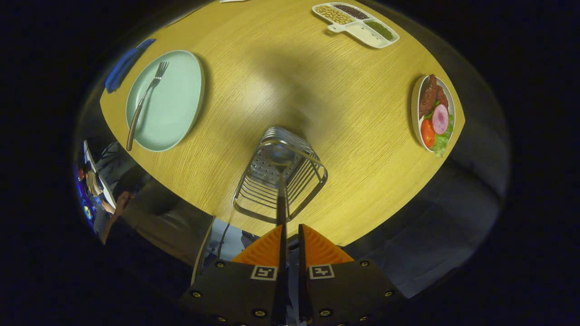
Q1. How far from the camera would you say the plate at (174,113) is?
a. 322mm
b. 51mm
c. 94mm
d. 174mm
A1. d

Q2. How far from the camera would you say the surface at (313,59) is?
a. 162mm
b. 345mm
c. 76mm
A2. a

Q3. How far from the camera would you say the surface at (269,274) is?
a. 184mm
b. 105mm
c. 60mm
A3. c

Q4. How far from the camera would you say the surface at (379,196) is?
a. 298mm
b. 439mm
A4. a

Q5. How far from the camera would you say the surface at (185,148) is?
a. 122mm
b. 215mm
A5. b

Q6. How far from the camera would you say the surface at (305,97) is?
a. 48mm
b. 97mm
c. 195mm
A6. c

